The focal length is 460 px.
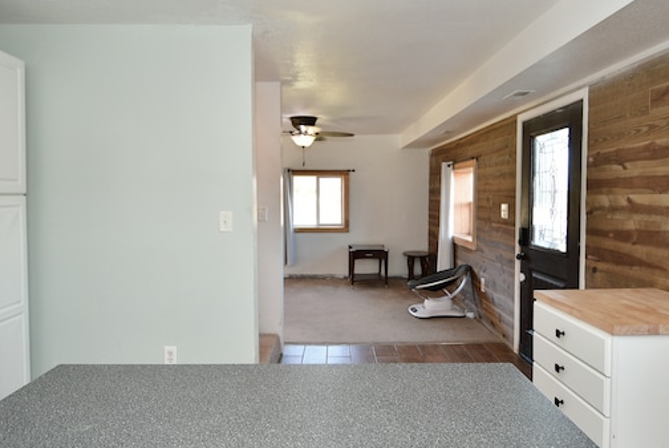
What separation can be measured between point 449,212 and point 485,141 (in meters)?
1.55

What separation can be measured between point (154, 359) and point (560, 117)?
3.08 m

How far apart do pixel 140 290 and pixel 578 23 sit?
2640mm

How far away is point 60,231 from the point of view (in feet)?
8.76

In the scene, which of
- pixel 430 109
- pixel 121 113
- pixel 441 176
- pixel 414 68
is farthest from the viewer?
pixel 441 176

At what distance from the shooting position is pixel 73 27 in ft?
8.56

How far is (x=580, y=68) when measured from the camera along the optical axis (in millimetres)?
2553

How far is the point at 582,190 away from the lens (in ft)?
9.55

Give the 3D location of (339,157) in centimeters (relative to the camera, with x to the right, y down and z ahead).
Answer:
(8, -107, 743)

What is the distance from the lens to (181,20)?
2.54 m

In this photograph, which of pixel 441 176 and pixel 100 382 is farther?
pixel 441 176

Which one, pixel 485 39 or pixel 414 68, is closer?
pixel 485 39

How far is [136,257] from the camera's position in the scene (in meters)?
2.69

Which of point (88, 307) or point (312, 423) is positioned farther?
point (88, 307)

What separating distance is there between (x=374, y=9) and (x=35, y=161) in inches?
81.1

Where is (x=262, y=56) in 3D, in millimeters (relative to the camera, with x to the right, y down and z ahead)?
(-480, -1117, 3074)

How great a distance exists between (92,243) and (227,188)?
84 cm

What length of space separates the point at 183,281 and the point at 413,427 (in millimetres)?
2049

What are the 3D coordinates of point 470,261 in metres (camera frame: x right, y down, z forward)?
(1.59, 0.43, 5.36)

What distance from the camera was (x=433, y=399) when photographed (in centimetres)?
105

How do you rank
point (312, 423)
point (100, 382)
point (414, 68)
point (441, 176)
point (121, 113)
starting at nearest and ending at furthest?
point (312, 423) < point (100, 382) < point (121, 113) < point (414, 68) < point (441, 176)

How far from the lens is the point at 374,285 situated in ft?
22.9

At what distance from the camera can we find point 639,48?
222cm
